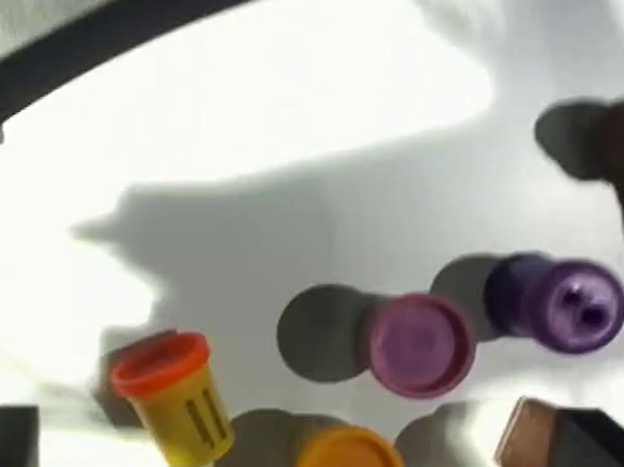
The range from the camera to point (415,78) is 19.8 in.
Point (410,16) lies at a distance from point (370,230) of about 4.2 in.
Point (415,78) and point (452,261) are 3.8 in apart.
The real-world distance between point (486,66) and point (275,56) is approximately 4.2 in.
The distance from the camera to point (485,196) is 20.3 in.
